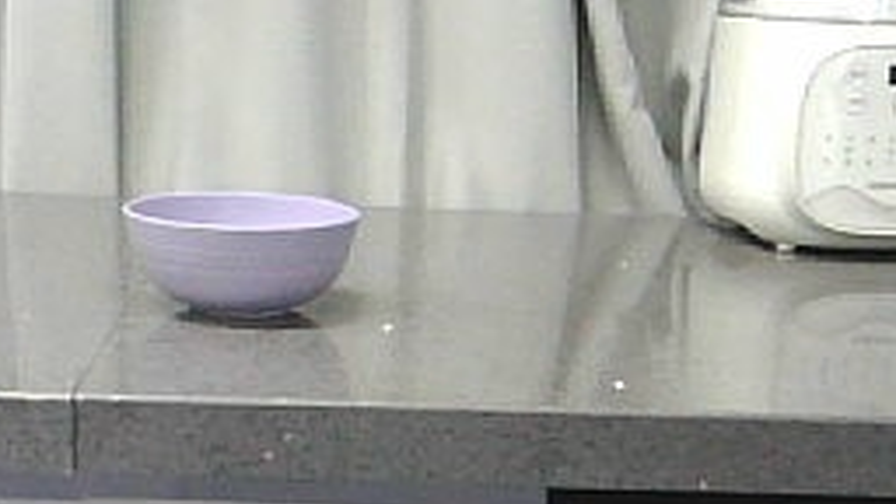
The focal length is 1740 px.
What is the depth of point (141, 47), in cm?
140.4
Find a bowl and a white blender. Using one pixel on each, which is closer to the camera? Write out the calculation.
Bowl: at (229, 253), depth ≈ 93.5 cm
White blender: at (859, 68), depth ≈ 120.5 cm
Compare the depths: 93.5 < 120.5
Closer to the camera: bowl
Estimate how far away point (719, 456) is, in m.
0.83
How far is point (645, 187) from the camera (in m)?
1.44
